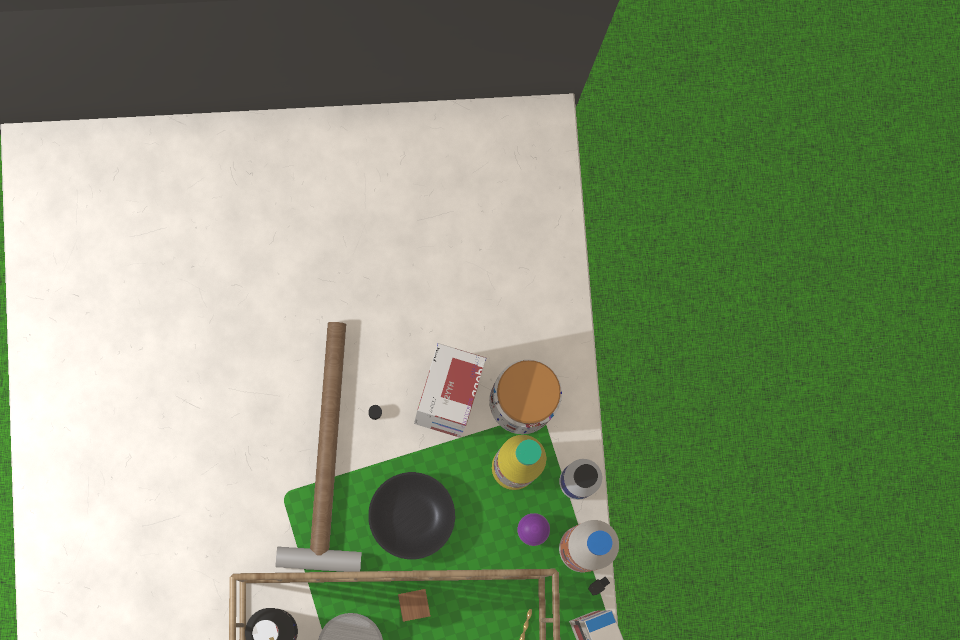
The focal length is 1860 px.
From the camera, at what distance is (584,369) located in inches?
98.76

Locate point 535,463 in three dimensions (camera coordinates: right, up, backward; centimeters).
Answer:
(6.9, -17.8, -230.1)

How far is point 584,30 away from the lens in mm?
2291

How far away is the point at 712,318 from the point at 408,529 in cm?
91.8

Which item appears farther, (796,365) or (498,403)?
(796,365)

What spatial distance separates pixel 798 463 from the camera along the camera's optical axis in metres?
3.148

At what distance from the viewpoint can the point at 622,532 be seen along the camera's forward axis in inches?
122.48

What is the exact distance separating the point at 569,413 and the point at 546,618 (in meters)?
0.286

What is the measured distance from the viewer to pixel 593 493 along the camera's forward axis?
241.2 cm

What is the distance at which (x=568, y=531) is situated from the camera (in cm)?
242.7

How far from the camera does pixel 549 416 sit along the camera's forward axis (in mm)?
2395

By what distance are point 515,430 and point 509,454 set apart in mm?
138

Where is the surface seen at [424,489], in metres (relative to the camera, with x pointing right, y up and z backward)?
(-0.073, -0.224, -2.459)

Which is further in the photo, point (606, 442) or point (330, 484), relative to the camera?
point (606, 442)

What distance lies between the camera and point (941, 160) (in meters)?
3.248

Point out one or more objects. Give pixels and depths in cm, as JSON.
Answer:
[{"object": "jar", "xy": [525, 396], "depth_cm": 238.1}, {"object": "ball", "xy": [533, 529], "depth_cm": 242.7}]

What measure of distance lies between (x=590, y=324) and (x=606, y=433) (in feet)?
2.125
